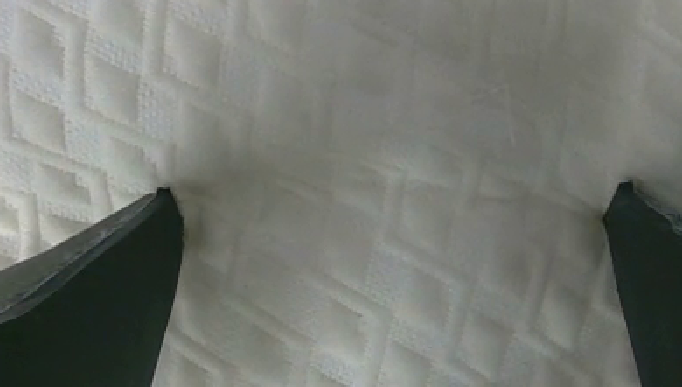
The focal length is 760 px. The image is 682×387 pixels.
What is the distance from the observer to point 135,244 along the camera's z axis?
0.415ft

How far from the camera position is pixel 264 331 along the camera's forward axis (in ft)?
0.497

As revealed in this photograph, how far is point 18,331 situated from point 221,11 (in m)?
0.066

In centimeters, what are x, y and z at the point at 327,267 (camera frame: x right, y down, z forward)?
(-0.2, 1.4, 14.6)

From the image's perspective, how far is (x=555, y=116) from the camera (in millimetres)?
131

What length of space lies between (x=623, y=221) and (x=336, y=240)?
53 millimetres

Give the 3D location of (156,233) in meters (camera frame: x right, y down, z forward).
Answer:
(-0.032, 0.007, 0.135)

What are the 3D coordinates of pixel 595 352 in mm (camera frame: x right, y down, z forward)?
(47, 29, 139)

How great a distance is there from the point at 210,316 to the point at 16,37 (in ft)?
0.209

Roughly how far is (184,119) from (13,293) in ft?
0.170

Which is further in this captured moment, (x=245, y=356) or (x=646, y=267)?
(x=245, y=356)

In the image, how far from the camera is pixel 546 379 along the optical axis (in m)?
0.142

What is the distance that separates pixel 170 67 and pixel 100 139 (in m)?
0.020

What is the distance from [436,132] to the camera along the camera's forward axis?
0.135 metres

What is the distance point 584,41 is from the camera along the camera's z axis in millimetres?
125

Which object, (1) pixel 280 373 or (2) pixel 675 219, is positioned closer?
(2) pixel 675 219

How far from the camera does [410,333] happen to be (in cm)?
14.5

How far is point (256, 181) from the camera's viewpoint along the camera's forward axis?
14.5 cm

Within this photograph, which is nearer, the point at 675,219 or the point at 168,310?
the point at 675,219

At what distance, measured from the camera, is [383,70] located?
0.438 feet
